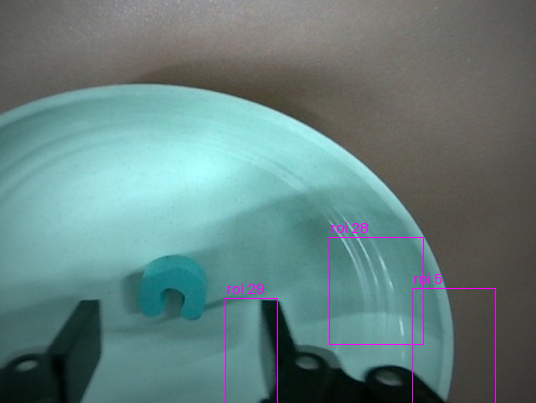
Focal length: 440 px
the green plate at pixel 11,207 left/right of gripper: Left.
